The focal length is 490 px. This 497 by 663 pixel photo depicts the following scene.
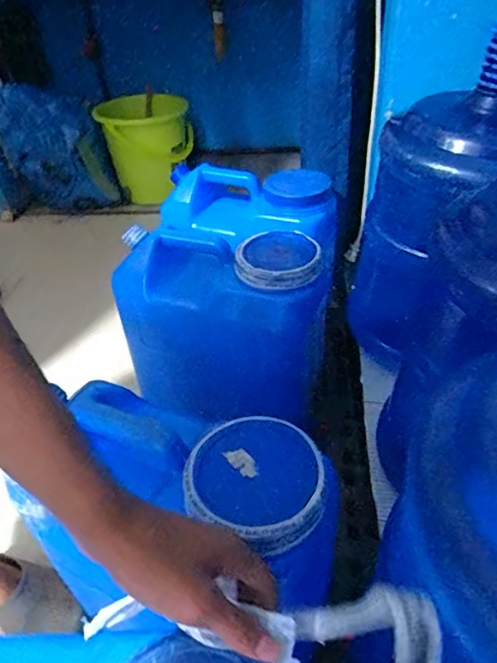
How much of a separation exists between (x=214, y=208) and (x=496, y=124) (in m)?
0.511

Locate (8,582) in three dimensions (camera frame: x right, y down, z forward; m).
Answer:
(-0.344, 0.359, 0.695)

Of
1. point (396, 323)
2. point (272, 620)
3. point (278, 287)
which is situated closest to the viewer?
point (272, 620)

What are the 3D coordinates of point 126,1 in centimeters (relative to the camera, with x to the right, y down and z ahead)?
(-41.9, -113.4, 166.7)

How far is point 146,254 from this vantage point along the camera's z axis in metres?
0.736

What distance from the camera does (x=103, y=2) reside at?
1691 mm

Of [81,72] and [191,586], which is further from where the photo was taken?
[81,72]

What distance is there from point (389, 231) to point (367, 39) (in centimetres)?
35.3

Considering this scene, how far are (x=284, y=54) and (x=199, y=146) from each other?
81.5 cm

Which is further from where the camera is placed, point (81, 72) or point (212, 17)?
point (81, 72)

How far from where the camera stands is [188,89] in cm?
184.5

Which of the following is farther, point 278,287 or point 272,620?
point 278,287

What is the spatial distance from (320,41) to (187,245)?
23.74 inches

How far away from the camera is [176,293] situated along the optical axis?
2.369 ft

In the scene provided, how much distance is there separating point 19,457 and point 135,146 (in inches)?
57.77

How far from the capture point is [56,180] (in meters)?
1.677

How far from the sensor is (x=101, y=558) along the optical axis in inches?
11.09

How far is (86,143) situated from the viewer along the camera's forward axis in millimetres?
1604

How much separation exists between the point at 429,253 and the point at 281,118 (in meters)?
0.972

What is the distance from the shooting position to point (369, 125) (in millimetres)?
804

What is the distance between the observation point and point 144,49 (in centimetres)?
177.5

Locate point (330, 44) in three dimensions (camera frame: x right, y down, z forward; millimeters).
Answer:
(163, -572, 967)

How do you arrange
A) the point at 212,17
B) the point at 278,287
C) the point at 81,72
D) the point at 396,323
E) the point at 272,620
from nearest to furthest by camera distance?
the point at 272,620, the point at 278,287, the point at 396,323, the point at 212,17, the point at 81,72
